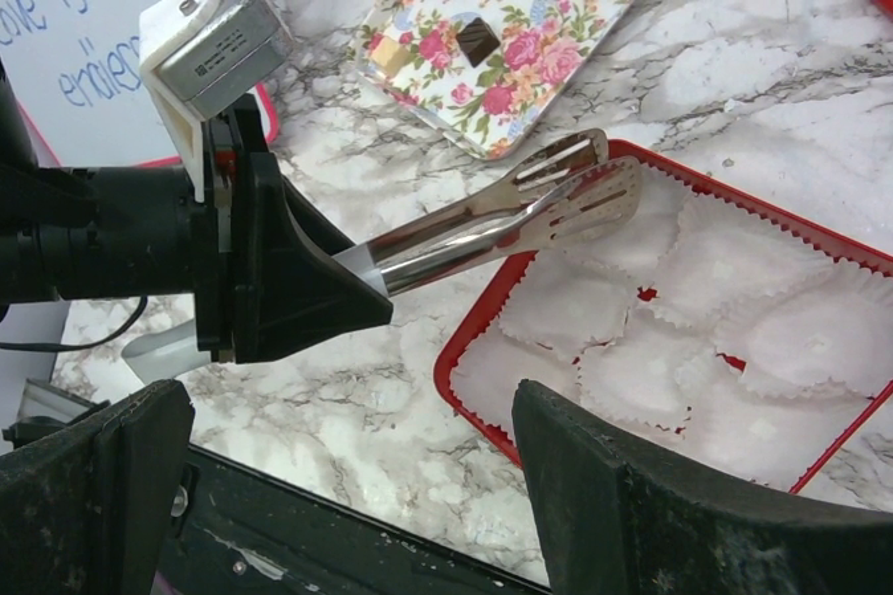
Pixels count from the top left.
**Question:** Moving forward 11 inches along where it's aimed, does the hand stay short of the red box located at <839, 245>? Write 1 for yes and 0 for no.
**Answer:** 0

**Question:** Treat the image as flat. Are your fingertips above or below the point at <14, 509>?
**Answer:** above

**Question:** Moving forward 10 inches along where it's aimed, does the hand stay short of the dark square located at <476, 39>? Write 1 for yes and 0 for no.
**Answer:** 1

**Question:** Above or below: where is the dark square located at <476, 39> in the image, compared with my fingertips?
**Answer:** above

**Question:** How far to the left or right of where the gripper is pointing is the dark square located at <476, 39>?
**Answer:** 3.6 inches to the right

